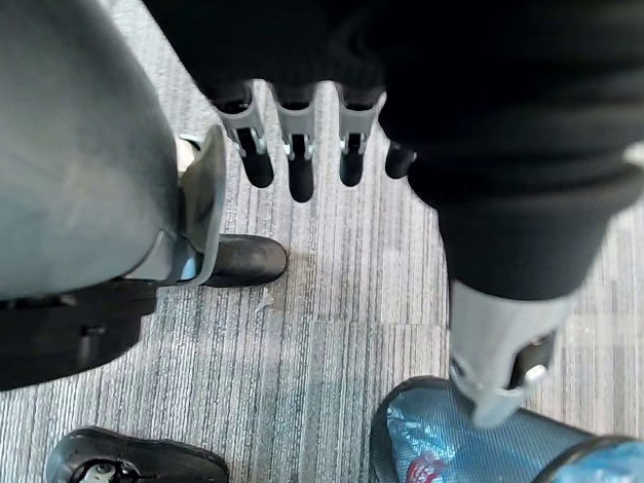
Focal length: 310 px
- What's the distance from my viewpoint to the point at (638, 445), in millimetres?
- about 210 mm
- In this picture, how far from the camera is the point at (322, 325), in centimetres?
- about 42 cm
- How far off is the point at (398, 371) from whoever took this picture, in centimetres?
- about 43 cm
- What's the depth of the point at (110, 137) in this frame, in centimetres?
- about 7 cm
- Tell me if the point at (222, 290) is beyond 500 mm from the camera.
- no
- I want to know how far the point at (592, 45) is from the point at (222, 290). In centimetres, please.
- about 41 cm
